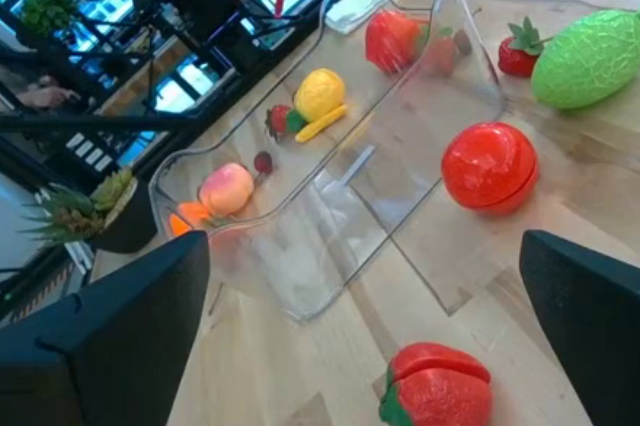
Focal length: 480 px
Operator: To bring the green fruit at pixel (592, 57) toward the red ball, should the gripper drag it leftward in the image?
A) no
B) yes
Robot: B
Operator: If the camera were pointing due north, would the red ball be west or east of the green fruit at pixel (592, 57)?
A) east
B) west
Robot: B
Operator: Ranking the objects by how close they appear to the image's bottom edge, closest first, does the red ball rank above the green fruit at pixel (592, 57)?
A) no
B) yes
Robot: B
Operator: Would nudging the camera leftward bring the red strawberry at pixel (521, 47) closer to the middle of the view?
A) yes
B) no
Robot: B
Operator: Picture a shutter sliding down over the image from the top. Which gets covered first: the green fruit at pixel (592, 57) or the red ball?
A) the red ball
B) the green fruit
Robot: B
